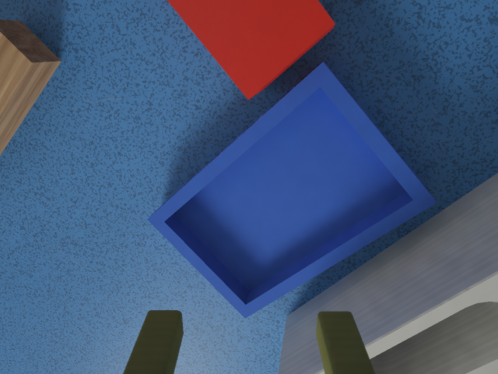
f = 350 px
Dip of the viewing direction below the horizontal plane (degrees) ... 65 deg
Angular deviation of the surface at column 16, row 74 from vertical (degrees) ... 90 deg
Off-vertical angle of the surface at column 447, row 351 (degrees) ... 0 deg
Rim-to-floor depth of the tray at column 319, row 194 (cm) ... 1.0 cm
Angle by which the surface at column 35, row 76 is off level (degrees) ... 90 deg
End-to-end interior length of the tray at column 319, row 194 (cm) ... 9.2 cm
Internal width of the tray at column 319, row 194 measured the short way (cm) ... 5.7 cm
